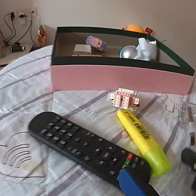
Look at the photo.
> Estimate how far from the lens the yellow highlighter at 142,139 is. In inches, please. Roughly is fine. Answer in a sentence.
The yellow highlighter at 142,139 sits about 7 inches away.
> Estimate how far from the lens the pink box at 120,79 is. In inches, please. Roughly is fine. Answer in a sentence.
The pink box at 120,79 sits about 10 inches away.
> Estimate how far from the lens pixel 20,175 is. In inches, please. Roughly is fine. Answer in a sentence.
Pixel 20,175 sits about 5 inches away.
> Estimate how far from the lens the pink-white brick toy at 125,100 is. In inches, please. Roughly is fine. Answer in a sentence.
The pink-white brick toy at 125,100 sits about 8 inches away.
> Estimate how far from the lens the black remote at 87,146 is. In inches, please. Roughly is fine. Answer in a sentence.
The black remote at 87,146 sits about 6 inches away.
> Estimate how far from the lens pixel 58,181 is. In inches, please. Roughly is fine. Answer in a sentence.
Pixel 58,181 sits about 5 inches away.
